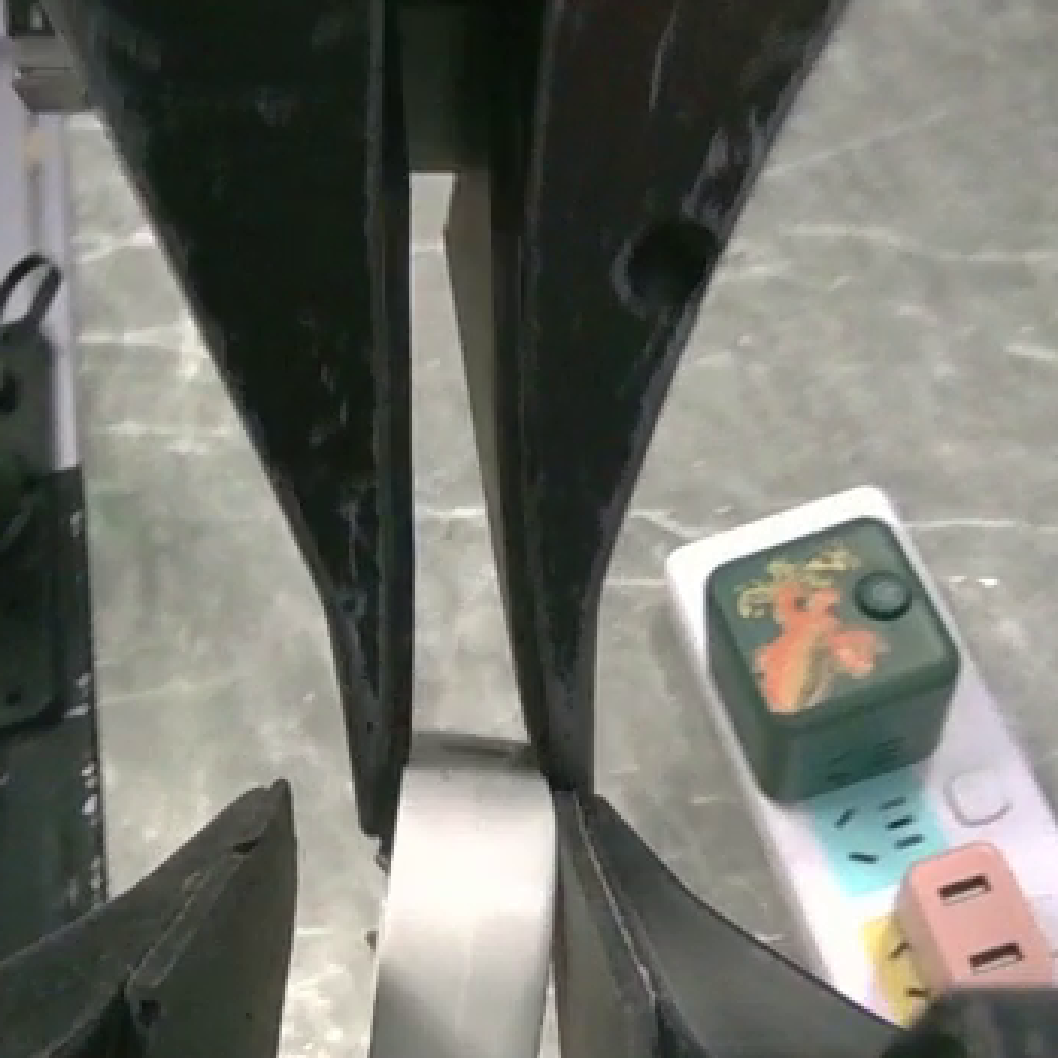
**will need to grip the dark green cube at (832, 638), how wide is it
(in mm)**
61 mm

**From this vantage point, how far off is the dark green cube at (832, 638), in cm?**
35.5 cm

